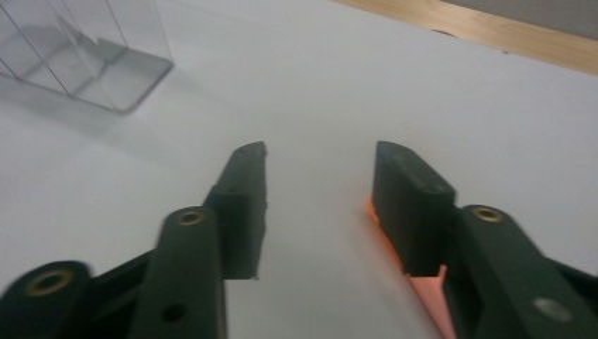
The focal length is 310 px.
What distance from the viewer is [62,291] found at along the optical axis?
0.055 metres

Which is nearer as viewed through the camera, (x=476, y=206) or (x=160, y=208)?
(x=476, y=206)

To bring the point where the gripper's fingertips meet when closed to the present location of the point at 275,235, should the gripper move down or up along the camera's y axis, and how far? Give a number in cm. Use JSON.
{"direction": "down", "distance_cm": 2.7}

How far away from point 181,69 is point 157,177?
9.3 cm

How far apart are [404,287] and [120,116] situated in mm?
194

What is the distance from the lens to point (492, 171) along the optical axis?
7.41 inches

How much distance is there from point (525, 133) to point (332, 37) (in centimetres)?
16.1

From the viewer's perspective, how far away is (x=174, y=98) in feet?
0.680

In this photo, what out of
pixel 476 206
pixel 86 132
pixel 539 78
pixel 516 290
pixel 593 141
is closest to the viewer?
pixel 516 290

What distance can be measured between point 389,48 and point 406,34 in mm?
28

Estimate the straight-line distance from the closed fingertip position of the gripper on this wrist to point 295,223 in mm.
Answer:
55

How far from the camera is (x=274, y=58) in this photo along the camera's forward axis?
23.8 cm

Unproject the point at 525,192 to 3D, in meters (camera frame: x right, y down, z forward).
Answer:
(0.135, 0.014, 0.181)

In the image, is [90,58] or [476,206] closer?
[476,206]

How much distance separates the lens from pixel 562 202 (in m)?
0.178

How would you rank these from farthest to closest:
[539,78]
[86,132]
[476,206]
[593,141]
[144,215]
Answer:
1. [539,78]
2. [593,141]
3. [86,132]
4. [144,215]
5. [476,206]

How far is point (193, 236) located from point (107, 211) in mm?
121

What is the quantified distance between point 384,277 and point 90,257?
0.463ft

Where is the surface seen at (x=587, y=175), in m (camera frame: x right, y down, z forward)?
(0.180, 0.004, 0.190)

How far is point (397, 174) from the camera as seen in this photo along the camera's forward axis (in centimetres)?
8.7

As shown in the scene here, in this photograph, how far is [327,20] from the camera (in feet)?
0.889

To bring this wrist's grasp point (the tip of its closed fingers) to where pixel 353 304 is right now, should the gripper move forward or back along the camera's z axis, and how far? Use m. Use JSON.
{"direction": "forward", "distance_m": 0.028}

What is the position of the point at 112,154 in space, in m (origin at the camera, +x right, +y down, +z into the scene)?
(-0.109, -0.009, 0.179)

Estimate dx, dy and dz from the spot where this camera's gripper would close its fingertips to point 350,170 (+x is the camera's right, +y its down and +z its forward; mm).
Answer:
(22, -6, 71)

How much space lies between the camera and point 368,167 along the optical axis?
0.606ft

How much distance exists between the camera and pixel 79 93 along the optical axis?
19.6cm

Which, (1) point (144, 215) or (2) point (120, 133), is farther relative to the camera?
(2) point (120, 133)
